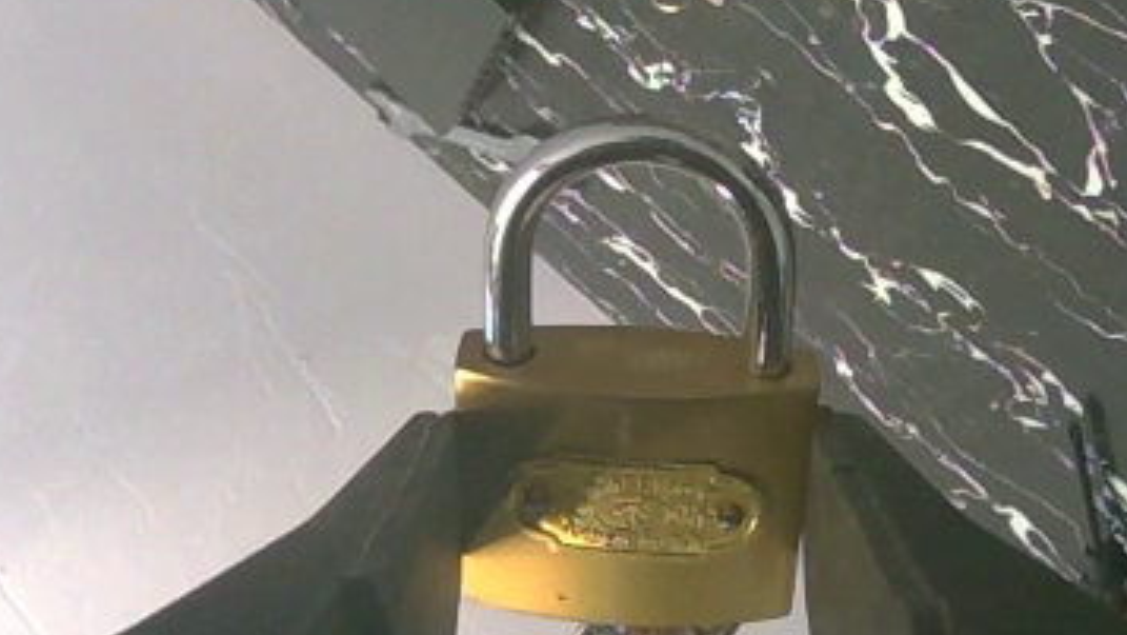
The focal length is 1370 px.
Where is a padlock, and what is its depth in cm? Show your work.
Location: (655, 421)
Endpoints: (459, 372), (819, 372)
Size in the image = 819 − 459 = 360 px
True size ≈ 3.7 cm
Distance from the camera = focal length × true size / size in the image = 1370 × 3.7 / 360 = 14.1 cm
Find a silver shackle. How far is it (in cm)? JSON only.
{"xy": [626, 137], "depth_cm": 13.7}
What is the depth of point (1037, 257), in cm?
44.3
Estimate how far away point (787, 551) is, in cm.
14.5
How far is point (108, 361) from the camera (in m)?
0.771
